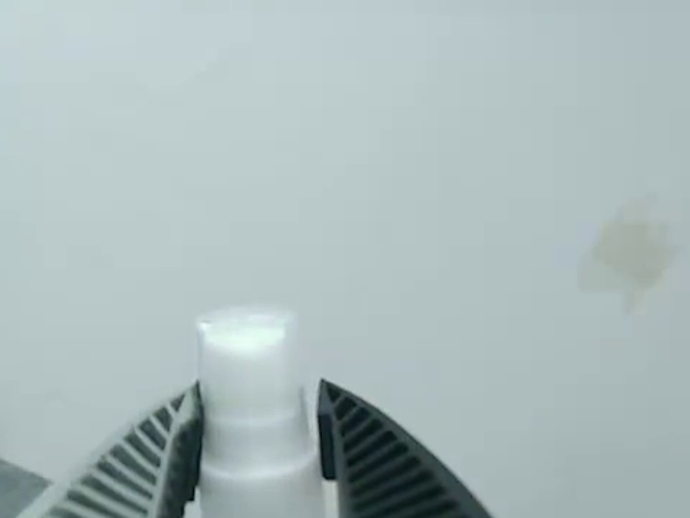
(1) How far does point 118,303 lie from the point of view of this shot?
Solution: 521 mm
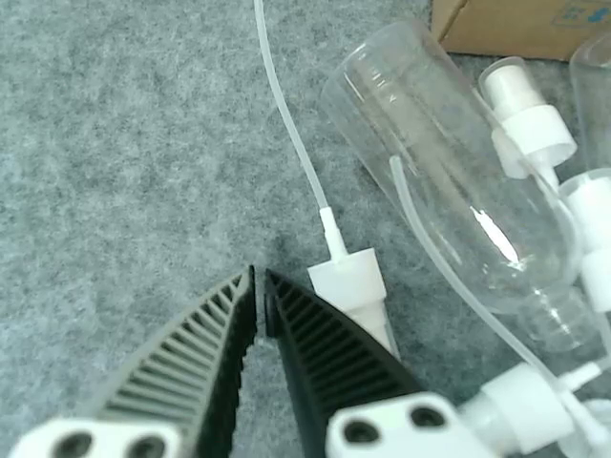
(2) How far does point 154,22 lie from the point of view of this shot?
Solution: 162 mm
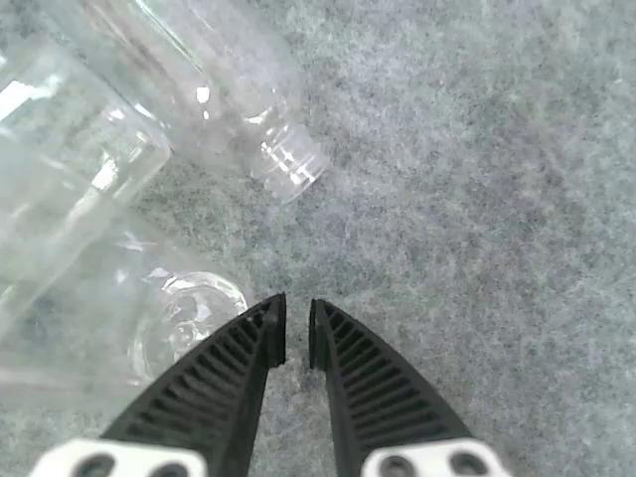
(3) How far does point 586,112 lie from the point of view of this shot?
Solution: 158 mm
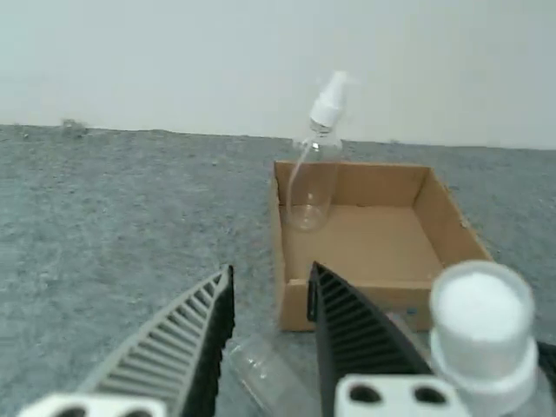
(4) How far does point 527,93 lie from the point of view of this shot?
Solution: 482 mm
